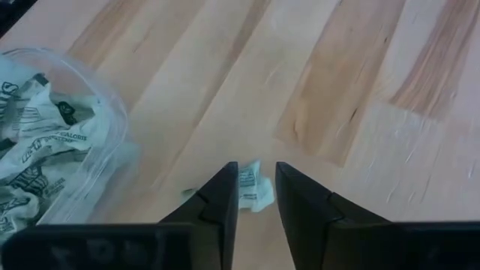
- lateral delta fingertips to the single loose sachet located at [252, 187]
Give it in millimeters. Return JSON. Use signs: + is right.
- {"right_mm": -3}
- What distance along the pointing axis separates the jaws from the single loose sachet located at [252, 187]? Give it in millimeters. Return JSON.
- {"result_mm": 10}
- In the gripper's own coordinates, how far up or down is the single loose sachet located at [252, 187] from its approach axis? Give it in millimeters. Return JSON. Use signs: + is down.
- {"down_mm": 12}
